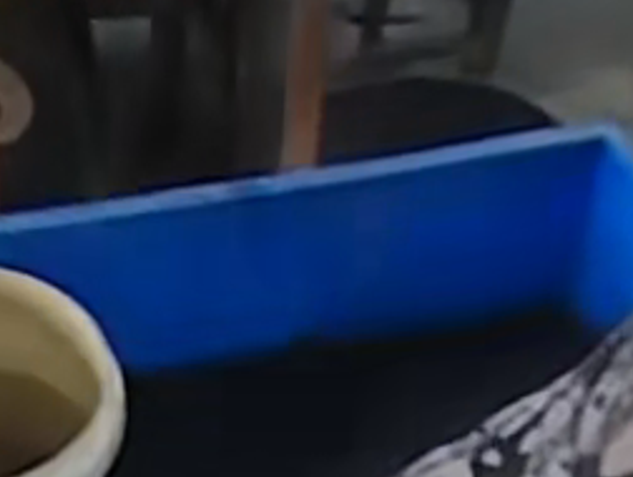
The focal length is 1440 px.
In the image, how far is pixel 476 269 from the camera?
3.059 ft

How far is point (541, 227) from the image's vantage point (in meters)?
0.921

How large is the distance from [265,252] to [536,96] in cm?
166.7

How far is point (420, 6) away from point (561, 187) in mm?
1749

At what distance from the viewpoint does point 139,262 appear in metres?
0.826

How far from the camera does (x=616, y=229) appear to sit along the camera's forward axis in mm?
957

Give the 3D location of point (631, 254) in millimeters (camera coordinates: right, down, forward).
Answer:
(206, 12, 983)

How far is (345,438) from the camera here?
1.034m

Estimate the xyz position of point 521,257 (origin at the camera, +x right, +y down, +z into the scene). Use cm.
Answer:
(12.9, 1.3, 93.9)

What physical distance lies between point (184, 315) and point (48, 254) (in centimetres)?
10.1

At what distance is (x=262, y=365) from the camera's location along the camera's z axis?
933 millimetres

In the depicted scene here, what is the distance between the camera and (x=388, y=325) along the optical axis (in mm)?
943

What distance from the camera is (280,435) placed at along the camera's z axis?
3.299ft

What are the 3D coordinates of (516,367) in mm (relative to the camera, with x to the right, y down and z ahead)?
(139, 91, 1029)

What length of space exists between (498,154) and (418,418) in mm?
249

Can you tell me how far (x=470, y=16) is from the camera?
7.501 feet
